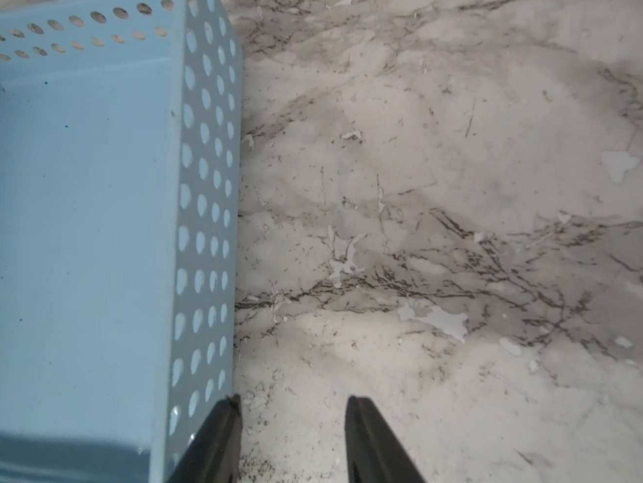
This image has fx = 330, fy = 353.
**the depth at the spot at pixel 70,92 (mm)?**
208 millimetres.

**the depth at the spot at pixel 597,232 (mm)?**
172 millimetres.

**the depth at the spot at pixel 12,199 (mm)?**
203 millimetres.

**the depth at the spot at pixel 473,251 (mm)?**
176 millimetres.

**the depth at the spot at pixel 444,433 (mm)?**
168 millimetres.

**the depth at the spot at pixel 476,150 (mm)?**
181 millimetres.

